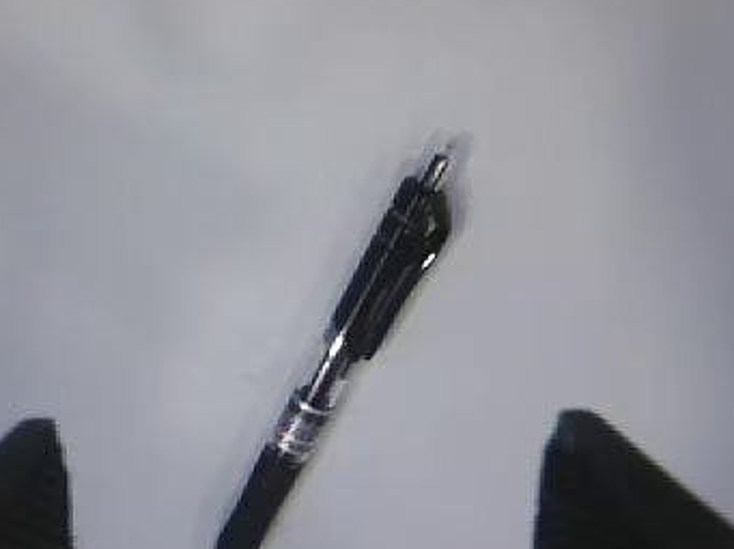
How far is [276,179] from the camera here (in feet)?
0.892

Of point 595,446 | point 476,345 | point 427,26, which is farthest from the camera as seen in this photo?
point 476,345

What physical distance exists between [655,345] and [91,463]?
0.555ft

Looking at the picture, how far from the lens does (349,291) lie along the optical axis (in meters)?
0.267

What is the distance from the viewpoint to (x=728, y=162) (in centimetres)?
23.8

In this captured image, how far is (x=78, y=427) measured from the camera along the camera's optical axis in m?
0.317

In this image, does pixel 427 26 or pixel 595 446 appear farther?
pixel 427 26

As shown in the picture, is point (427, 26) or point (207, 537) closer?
point (427, 26)

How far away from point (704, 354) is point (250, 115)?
12.4 centimetres

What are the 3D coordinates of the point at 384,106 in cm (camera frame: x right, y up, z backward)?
(0.4, 4.1, -25.7)

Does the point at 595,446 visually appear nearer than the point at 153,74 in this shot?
Yes

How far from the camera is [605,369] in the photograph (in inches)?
10.29

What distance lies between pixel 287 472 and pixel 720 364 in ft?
0.369

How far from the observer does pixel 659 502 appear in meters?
0.097

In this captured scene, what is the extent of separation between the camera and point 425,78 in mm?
252

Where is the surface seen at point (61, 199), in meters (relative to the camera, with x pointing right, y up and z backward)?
(-0.087, 0.021, -0.294)

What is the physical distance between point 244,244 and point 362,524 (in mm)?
85

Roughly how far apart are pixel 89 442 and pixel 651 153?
0.183 m

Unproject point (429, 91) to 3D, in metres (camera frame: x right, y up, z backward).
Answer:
(0.015, 0.044, -0.253)

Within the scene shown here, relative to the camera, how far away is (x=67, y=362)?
31.1 centimetres

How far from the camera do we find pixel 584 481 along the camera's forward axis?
10.4cm

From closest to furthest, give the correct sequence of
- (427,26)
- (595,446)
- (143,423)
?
(595,446) < (427,26) < (143,423)

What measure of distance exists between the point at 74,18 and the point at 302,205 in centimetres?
8.0
